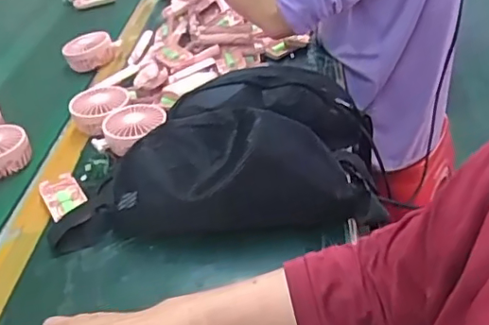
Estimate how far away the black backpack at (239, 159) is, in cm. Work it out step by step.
Opposite edges: (48, 240), (387, 212)
Physical size ≈ 42.7 cm
Size in pixels = sqrt((387 - 48)^2 + (240 - 212)^2) = 340 px
Focal length ≈ 530 px
Depth = focal length * physical size / size in pixels = 530 * 42.7 / 340 = 66.6 cm
